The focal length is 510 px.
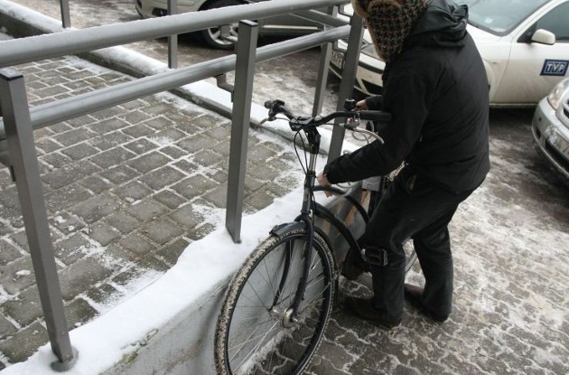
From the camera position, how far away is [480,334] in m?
3.18

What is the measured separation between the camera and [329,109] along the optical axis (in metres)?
6.30

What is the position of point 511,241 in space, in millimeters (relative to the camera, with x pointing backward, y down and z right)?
(-4143, 447, 1874)

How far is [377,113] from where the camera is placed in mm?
2206

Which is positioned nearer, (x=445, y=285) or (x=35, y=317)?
(x=35, y=317)

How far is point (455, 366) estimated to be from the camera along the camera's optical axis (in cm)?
294

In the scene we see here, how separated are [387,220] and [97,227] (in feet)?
5.05

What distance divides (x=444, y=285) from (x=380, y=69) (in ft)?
10.6

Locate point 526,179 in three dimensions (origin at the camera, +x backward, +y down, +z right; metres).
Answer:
(-5.25, -0.08, 2.54)

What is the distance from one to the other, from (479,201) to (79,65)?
3.85 metres

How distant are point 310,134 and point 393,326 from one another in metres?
1.43

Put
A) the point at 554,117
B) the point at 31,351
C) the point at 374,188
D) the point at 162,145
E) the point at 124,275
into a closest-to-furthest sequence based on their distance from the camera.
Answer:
the point at 31,351
the point at 124,275
the point at 374,188
the point at 162,145
the point at 554,117

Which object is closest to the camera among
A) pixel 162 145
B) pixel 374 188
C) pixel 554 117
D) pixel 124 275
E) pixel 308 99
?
pixel 124 275

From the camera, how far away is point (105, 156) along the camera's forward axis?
3.38 metres

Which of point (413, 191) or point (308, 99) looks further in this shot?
point (308, 99)

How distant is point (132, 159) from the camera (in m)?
3.39

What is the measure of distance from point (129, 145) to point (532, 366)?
291cm

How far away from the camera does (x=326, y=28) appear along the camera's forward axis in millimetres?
3033

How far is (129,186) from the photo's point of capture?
3127mm

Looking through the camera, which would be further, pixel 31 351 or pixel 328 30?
pixel 328 30

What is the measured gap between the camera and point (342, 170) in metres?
2.42

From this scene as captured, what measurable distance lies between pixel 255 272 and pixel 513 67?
4.76 m

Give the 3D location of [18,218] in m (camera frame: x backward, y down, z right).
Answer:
(-2.78, 0.16, -1.39)
